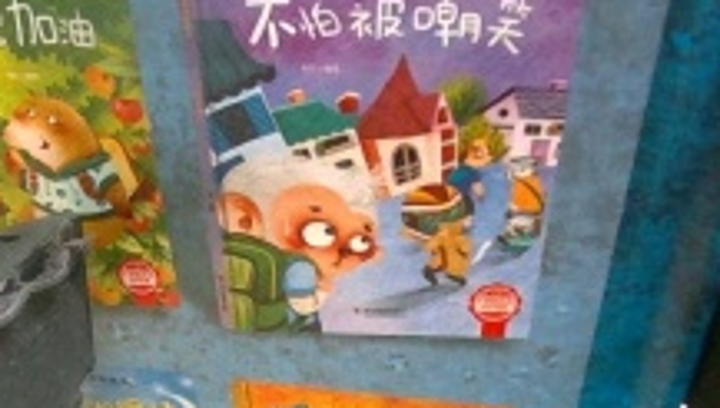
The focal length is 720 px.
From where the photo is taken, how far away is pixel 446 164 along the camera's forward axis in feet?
0.265

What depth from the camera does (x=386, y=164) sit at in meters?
0.082

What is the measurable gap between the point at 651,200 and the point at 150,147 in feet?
0.186

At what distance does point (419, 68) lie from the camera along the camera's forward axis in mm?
76

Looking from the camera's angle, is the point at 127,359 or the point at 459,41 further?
the point at 127,359

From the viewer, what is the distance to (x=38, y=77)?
82mm

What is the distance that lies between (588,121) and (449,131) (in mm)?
14

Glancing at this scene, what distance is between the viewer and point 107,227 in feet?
0.296

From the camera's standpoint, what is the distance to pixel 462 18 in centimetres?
7.3

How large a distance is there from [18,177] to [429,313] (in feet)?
0.179

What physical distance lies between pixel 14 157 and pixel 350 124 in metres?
0.043

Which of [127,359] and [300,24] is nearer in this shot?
[300,24]

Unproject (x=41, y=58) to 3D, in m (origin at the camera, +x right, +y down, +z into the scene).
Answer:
(-0.037, -0.017, 0.080)

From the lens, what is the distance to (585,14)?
0.071 m

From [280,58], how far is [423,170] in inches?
0.79

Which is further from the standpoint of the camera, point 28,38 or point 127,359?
point 127,359

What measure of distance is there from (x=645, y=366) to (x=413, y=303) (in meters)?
0.029

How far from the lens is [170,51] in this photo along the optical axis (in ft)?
0.256

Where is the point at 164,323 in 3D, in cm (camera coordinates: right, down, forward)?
(-2.7, 1.6, 9.7)

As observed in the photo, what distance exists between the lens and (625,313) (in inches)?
3.41

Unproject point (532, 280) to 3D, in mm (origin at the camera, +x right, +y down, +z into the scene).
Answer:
(20, 9, 86)
